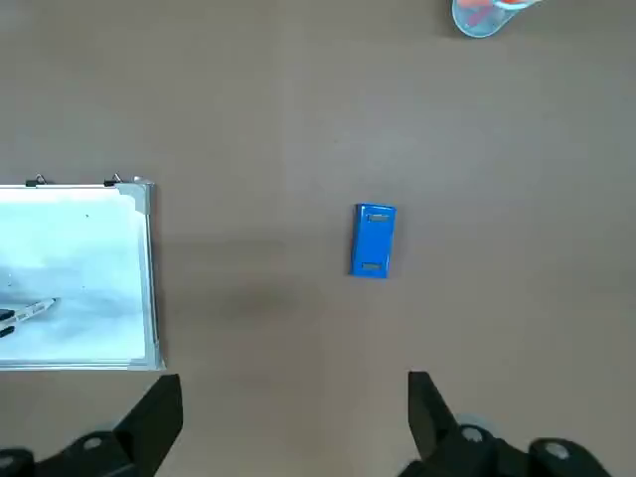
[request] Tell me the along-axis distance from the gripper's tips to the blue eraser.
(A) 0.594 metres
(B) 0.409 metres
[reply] (B) 0.409 metres
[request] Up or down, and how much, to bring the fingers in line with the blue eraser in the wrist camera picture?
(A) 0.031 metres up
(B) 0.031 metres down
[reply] (A) 0.031 metres up
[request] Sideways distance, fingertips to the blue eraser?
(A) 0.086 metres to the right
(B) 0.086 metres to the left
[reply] (A) 0.086 metres to the right
